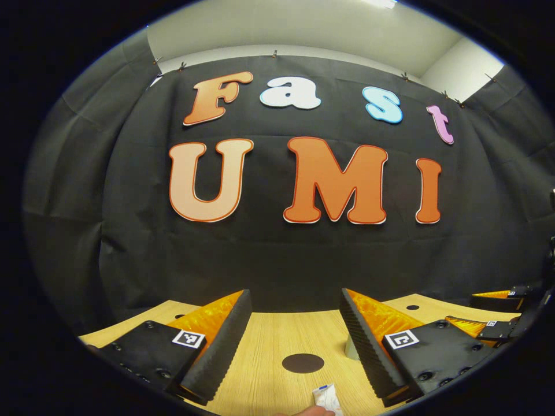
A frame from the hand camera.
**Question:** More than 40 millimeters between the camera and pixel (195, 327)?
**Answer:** Yes.

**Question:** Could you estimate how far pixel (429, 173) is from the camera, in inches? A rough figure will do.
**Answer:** Approximately 22 inches.

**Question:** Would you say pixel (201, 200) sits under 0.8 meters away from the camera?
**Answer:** Yes.

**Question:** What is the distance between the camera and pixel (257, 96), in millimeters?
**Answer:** Approximately 579 millimeters.

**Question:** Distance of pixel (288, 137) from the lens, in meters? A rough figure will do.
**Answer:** Approximately 0.58 meters.

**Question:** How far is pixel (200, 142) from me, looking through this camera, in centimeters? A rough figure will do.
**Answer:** Approximately 59 centimeters.

